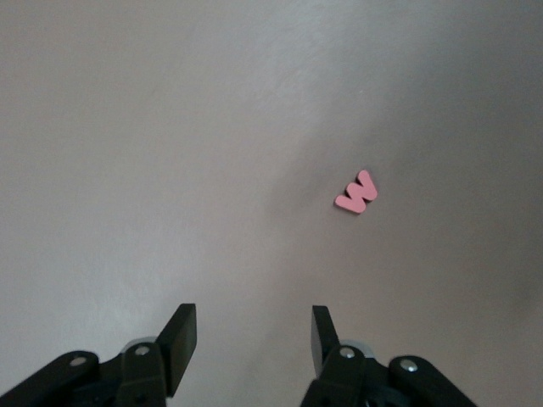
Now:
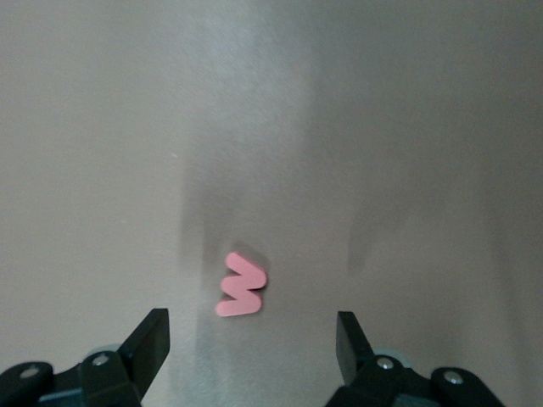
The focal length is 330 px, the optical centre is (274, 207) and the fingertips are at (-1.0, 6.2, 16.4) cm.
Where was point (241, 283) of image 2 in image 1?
[360, 191]
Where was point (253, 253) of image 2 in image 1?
[374, 176]
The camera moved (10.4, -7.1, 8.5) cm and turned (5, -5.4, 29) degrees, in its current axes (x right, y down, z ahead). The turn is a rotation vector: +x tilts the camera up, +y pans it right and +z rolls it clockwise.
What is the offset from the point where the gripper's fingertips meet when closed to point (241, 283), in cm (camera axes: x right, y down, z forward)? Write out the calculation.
Match in image 1: (360, 191)
Lens distortion: small
Without the rotation = (360, 191) rotated by (-5, 5.4, -29) degrees = (380, 170)
Disparity in x = 380 - 241 = 139 px
Pixels from centre = 380 - 274 = 106 px
Depth = (focal length * move right - pixels from centre * move ahead) / disparity = (330 * 10.4 - 106 * 8.5) / 139 = (3432 - 901) / 139 = 2531 / 139 = 18.2 cm
Right of the camera = (x - centre x) * depth / focal length = (241 - 274) * 18.2 / 330 = -1.8 cm
Down from the camera = (y - centre y) * depth / focal length = (283 - 207) * 18.2 / 330 = 4.2 cm
Offset = (right, down, depth) - fingertips = (-1.8, 4.2, 18.2) - (-1.0, 6.2, 16.4) = (-0.8, -2.0, 1.8) cm
Between the fingers? no
